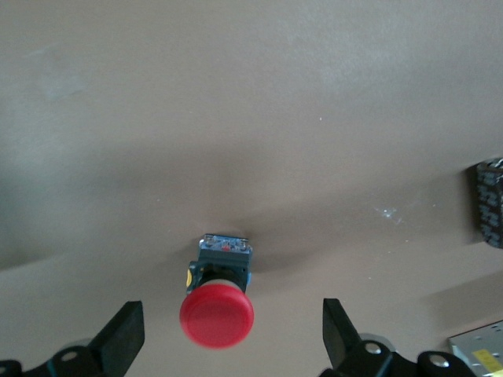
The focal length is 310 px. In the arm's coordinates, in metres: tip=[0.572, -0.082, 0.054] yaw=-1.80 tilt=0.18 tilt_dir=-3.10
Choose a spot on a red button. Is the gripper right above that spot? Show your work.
Red button: at (216, 315)
Where the gripper would land: (234, 307)
Error right in the image ~ -0.010 m
Error up in the image ~ 0.002 m
Image right, in the arm's axes = (cos(yaw), sin(yaw)) = (cos(-1.80), sin(-1.80)) = (-0.227, -0.974)
Image up, in the arm's axes = (-sin(yaw), cos(yaw)) = (0.974, -0.227)
Move = error right * image right + error up * image up = -0.010 * (-0.227, -0.974) + 0.002 * (0.974, -0.227) = (0.004, 0.009) m
New position = tip + move = (0.572, -0.082) + (0.004, 0.009) = (0.576, -0.073) m
Distance to move = sqrt(0.004**2 + 0.009**2) = 0.010 m
Lined up (within 0.02 m)? 0.010 < 0.02, so yes
